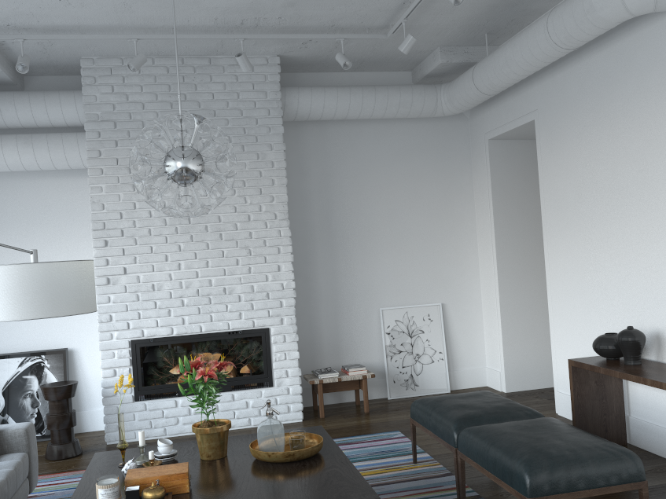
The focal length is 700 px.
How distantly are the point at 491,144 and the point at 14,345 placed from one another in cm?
475

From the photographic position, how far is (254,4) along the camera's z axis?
4900mm

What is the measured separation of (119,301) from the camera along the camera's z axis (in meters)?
5.81

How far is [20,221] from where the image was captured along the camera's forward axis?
6239 mm

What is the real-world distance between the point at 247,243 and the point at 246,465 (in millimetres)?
2802

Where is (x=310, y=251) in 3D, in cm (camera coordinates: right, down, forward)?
(-22, 2, 674)

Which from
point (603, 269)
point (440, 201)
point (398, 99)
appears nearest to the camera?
point (603, 269)

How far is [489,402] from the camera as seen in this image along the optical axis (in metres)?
4.17

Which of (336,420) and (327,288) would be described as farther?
(327,288)

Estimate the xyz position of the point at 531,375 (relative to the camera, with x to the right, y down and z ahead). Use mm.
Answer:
(1928, 1219, 6733)

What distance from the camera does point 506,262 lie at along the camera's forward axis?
671 cm

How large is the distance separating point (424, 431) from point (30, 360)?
3724 mm

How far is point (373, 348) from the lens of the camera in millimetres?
6842

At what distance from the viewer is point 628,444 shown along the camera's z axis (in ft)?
15.5

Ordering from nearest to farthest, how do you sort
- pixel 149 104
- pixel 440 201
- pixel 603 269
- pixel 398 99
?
pixel 603 269, pixel 149 104, pixel 398 99, pixel 440 201

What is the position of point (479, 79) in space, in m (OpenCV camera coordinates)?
(1.21, -1.41, 5.76)

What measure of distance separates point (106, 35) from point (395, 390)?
4.06 metres

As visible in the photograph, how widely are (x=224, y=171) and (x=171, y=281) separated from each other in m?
2.58

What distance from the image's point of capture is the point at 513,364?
6.70m

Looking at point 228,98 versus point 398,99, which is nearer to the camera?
point 228,98

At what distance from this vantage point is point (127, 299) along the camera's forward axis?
19.1 ft

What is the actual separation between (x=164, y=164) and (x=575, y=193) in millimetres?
3132

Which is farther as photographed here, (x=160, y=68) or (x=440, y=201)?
(x=440, y=201)
